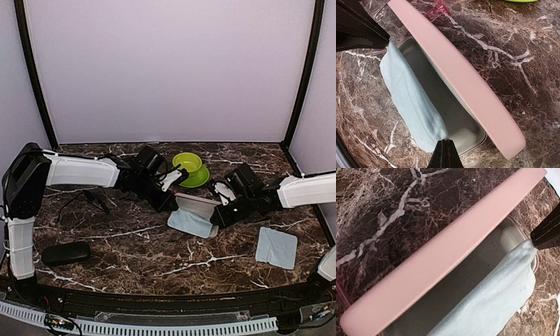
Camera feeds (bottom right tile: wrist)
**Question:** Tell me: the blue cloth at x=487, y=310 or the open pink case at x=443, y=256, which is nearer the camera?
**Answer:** The open pink case

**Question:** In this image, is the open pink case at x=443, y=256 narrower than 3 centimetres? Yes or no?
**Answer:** Yes

